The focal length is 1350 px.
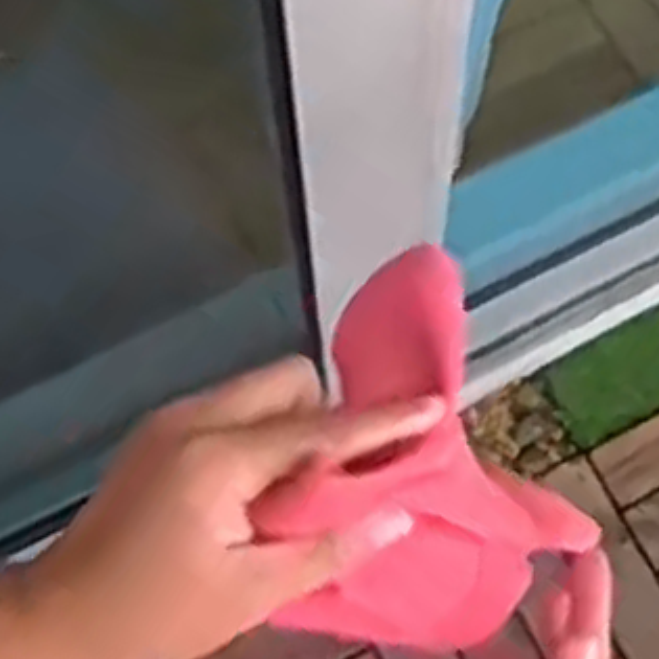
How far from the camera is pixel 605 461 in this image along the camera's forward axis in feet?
4.783

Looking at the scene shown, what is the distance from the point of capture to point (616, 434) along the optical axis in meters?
1.474

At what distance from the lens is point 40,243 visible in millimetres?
1649

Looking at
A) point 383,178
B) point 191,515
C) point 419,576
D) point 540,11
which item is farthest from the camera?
point 540,11

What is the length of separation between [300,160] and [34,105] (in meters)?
0.959

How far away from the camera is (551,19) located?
1.644m

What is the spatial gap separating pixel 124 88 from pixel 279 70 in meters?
0.997

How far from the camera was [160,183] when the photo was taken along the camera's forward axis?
1.653 meters

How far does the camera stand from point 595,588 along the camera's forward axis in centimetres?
54.2

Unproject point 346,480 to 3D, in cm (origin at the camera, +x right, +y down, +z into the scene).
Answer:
(0.6, 4.8, 44.1)

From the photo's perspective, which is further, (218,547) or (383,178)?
(383,178)

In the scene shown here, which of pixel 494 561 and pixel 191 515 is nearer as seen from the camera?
pixel 191 515

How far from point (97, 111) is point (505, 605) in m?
1.225

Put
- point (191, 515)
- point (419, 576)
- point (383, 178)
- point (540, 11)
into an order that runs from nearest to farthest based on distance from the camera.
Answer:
1. point (191, 515)
2. point (419, 576)
3. point (383, 178)
4. point (540, 11)

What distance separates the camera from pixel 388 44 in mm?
707

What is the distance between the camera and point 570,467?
145.2cm

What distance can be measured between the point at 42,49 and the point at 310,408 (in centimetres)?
124.2

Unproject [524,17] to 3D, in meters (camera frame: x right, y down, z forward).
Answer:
(0.240, -0.384, 1.636)

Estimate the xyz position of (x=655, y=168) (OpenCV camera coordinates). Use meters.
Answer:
(0.348, -0.171, 1.419)

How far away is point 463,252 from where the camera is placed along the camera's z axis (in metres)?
1.374

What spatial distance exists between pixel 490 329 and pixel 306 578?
3.082ft

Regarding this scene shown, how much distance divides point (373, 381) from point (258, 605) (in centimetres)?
8.5
